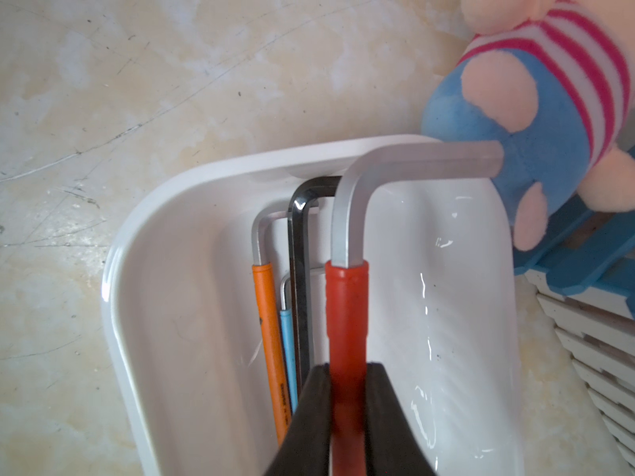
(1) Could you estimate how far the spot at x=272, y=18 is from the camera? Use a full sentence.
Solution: In this image, the depth of the spot at x=272, y=18 is roughly 0.155 meters.
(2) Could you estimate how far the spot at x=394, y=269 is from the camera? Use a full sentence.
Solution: In this image, the depth of the spot at x=394, y=269 is roughly 0.174 meters.
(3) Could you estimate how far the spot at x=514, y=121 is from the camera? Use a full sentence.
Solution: In this image, the depth of the spot at x=514, y=121 is roughly 0.100 meters.
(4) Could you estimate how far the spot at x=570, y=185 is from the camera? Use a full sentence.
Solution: In this image, the depth of the spot at x=570, y=185 is roughly 0.112 meters.
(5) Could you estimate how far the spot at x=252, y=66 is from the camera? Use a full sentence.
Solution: In this image, the depth of the spot at x=252, y=66 is roughly 0.157 meters.
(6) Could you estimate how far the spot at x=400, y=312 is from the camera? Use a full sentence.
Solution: In this image, the depth of the spot at x=400, y=312 is roughly 0.178 meters.
